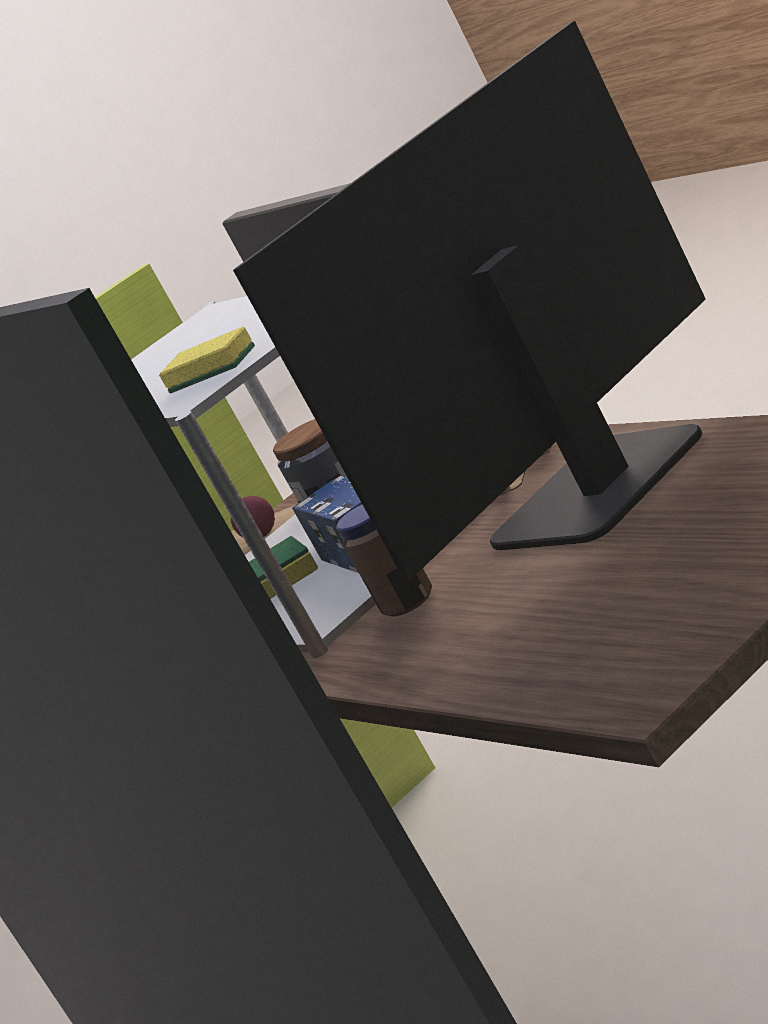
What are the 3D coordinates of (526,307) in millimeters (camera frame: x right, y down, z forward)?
(146, -210, 2026)

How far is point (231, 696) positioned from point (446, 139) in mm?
759

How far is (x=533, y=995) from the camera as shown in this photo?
97.87 inches

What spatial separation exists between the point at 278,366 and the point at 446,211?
3820 mm

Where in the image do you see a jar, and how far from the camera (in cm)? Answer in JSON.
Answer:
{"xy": [380, 566], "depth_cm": 205.0}

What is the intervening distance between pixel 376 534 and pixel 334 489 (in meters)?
0.237

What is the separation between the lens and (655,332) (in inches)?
86.36

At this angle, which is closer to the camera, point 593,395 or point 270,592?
point 593,395

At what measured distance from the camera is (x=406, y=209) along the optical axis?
77.31 inches

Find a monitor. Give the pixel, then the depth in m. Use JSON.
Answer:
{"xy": [486, 313], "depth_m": 2.025}

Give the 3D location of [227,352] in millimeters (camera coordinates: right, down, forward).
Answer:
(-164, -167, 2066)

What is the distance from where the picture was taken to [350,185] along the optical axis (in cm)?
191.9

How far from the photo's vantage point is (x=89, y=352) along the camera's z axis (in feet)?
4.304

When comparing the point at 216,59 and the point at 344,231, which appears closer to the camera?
the point at 344,231

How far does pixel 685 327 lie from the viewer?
4515 millimetres

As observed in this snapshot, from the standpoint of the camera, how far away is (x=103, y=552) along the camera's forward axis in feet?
4.913

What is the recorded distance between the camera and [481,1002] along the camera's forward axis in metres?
1.484

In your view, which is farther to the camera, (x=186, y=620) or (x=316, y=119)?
(x=316, y=119)

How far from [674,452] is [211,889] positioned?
2.242 feet
